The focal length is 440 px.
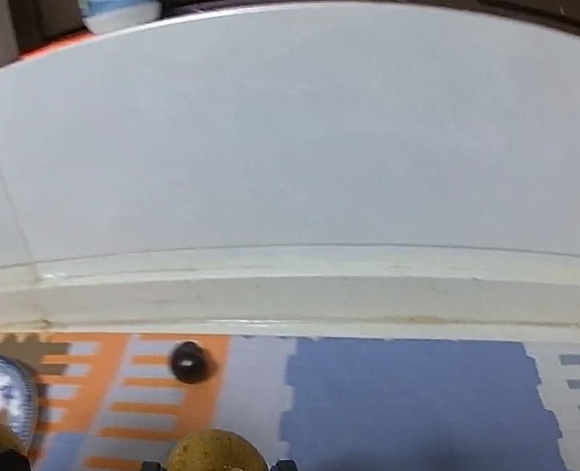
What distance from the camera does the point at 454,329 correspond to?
33.8 cm

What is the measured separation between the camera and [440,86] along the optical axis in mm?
290

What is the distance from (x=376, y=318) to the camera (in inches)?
13.85

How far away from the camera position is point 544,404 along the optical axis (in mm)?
261

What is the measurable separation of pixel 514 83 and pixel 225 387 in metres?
0.305

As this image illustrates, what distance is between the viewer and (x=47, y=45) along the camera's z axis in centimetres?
33.7

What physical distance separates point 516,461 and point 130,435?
0.250 metres

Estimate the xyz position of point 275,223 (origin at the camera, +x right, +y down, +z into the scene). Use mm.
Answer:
(-11, -9, 343)

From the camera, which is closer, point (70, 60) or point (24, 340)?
point (70, 60)

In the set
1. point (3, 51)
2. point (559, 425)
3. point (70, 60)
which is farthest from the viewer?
point (3, 51)

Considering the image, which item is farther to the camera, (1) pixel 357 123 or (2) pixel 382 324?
(2) pixel 382 324

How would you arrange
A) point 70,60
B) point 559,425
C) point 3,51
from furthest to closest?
point 3,51
point 70,60
point 559,425

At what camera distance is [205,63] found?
291mm

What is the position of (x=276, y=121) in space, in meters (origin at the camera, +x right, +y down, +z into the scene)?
(-0.007, -0.081, 0.308)

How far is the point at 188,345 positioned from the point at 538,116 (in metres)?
0.312

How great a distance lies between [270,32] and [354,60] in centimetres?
5.8

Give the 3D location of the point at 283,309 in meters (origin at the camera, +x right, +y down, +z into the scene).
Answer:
(-0.005, 0.059, 0.354)

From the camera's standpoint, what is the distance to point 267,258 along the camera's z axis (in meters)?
0.354

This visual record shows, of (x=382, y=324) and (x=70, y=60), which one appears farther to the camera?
(x=382, y=324)

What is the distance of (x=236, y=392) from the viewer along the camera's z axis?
0.934 ft

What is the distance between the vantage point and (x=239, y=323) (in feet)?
1.169

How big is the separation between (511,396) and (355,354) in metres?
0.121

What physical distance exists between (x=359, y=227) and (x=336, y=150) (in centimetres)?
6.3
